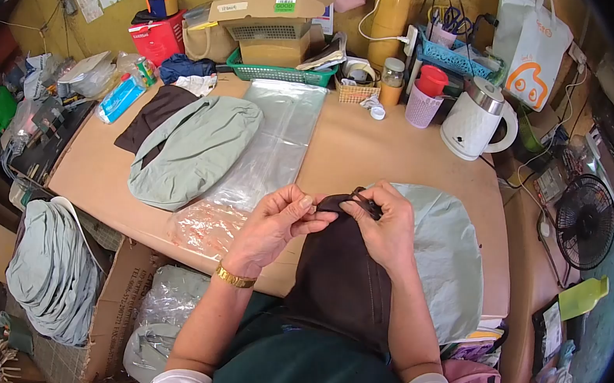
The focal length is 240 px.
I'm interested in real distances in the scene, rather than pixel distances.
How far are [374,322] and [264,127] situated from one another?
515 mm

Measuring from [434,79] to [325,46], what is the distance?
0.388 metres

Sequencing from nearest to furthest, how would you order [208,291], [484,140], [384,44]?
1. [208,291]
2. [484,140]
3. [384,44]

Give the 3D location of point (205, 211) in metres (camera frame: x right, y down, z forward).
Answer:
(-0.212, 0.041, 0.472)

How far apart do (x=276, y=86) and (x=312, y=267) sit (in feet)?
1.832

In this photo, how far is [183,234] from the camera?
17.48 inches

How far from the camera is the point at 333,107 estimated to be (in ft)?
2.109

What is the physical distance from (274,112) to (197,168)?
0.848 ft

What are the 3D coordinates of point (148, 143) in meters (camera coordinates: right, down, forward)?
(-0.436, -0.139, 0.553)

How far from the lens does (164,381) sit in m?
0.178

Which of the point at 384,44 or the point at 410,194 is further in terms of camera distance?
the point at 384,44

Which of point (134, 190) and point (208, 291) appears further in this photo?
point (134, 190)

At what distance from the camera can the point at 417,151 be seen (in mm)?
583

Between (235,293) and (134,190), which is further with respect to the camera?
(134,190)

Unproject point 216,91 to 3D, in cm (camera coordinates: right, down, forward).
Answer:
(-27.8, -32.0, 67.5)

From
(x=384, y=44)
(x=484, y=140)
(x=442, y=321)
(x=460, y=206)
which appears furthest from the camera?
(x=384, y=44)

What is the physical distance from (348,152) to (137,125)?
64.4cm

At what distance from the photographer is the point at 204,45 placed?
61.6 cm

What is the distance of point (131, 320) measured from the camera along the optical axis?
60.5 centimetres

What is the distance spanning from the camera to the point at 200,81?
0.708m

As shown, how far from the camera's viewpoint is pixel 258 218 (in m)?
0.271

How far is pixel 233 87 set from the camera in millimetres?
684

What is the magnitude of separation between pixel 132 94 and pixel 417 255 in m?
1.014
